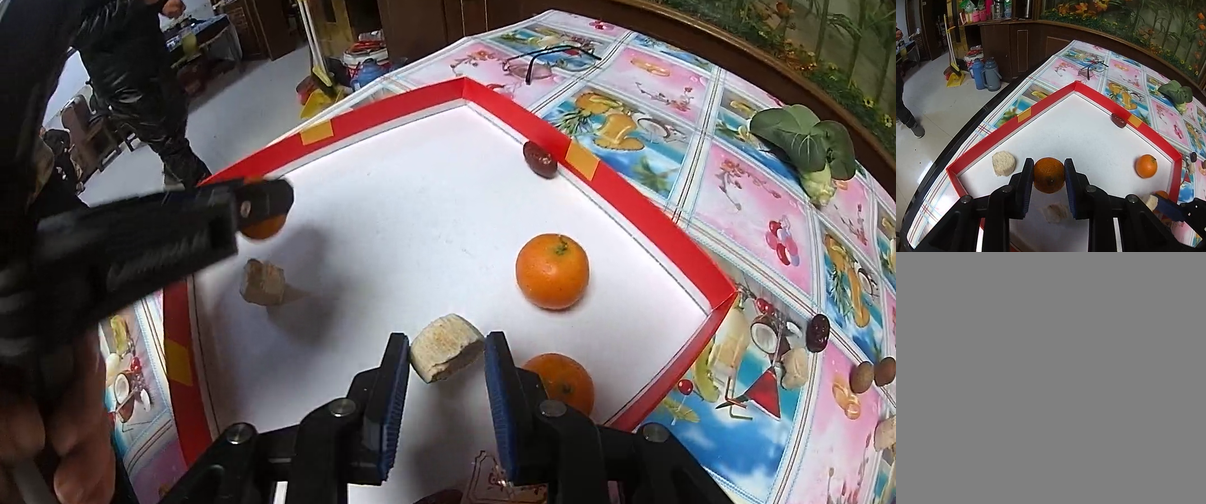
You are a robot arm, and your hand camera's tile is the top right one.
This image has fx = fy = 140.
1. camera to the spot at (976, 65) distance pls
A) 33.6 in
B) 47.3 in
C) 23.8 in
B) 47.3 in
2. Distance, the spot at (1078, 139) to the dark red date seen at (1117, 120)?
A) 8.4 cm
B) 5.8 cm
A) 8.4 cm
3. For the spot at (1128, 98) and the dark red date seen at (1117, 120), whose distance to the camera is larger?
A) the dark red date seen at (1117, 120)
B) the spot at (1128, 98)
B) the spot at (1128, 98)
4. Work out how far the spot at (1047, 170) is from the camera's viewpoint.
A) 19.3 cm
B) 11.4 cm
B) 11.4 cm
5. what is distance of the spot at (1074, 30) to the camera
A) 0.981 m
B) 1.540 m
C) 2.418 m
A) 0.981 m
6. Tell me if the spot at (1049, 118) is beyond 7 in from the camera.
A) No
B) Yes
B) Yes
